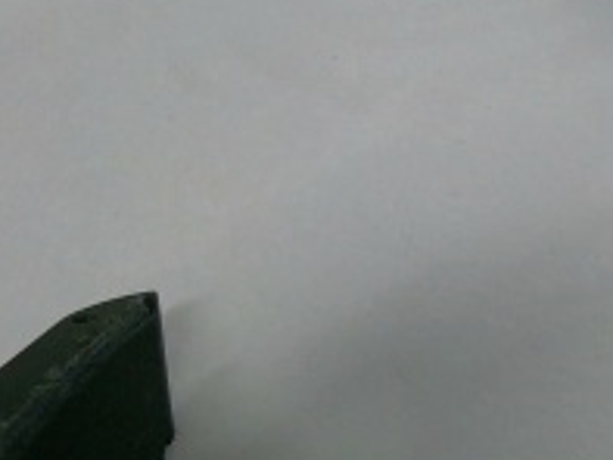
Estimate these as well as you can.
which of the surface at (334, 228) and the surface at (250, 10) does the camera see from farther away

the surface at (250, 10)

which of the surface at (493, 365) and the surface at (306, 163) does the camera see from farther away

the surface at (306, 163)

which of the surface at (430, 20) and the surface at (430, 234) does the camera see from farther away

the surface at (430, 20)

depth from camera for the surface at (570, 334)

10.3 cm

